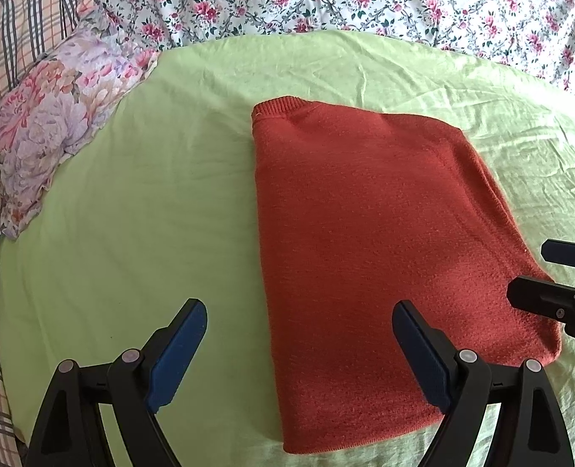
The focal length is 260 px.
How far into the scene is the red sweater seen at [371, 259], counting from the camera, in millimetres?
181 mm.

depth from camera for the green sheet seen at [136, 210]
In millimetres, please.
Close to 268 mm.

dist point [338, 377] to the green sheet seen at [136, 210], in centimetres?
About 27.0 cm, straight-line.

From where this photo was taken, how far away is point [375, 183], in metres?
0.220 m from the camera.

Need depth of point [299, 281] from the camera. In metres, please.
I'd say 0.176 m.

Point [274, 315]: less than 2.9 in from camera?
no

